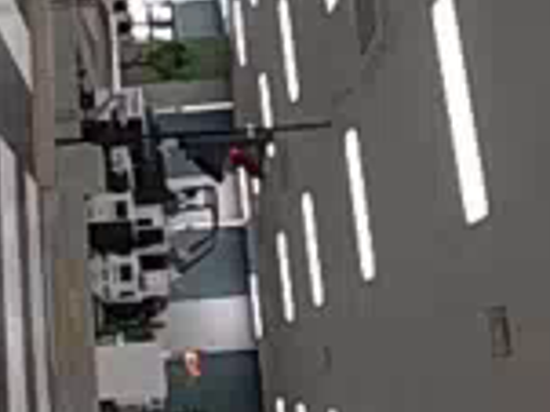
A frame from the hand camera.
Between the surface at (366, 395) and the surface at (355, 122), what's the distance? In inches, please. 94.6 in.
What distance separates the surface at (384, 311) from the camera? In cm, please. 639.3 cm.
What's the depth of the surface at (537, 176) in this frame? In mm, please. 3756 mm.
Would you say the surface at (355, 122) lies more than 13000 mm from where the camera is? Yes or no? No.
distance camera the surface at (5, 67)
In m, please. 5.448 m.
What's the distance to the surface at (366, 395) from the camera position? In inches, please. 285.2 in.
